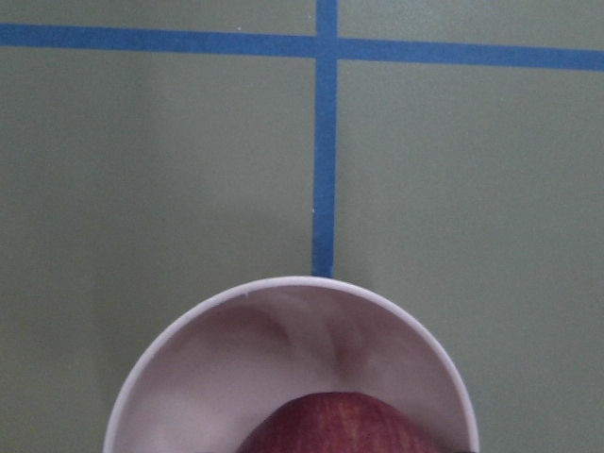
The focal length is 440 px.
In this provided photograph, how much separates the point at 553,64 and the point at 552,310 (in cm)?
11.7

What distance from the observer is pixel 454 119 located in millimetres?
205

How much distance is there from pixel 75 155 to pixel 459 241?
0.177m

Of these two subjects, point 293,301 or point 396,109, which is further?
point 396,109

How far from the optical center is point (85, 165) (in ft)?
0.634

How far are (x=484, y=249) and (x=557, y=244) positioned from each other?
1.40 inches

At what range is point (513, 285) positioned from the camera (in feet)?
0.672

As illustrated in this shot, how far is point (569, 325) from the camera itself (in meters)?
0.206

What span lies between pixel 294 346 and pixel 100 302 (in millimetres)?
87

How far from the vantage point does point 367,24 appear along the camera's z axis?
0.666 feet

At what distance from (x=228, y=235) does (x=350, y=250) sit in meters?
0.056

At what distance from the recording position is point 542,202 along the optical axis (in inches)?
8.14

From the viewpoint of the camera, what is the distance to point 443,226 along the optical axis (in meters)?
0.203

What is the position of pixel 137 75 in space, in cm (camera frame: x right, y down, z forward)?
(-7.4, -6.8, 19.6)

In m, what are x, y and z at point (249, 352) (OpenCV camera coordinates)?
(-0.022, 0.051, 0.181)

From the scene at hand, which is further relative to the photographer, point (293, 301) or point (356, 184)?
point (356, 184)

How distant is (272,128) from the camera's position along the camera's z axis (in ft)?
0.653

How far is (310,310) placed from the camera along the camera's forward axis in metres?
0.177

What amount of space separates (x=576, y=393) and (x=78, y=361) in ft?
0.747

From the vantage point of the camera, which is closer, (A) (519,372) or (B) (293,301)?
(B) (293,301)

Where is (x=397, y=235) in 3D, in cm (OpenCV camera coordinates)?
(4.4, 0.3, 20.2)
